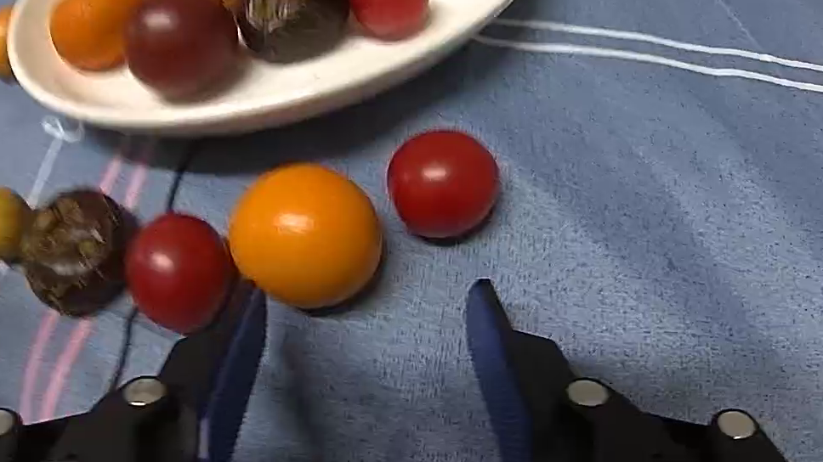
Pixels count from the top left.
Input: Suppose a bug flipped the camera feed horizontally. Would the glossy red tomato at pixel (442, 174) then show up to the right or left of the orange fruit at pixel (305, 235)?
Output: left
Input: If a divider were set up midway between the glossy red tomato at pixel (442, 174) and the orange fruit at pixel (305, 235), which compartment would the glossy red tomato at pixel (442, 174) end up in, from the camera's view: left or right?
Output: right
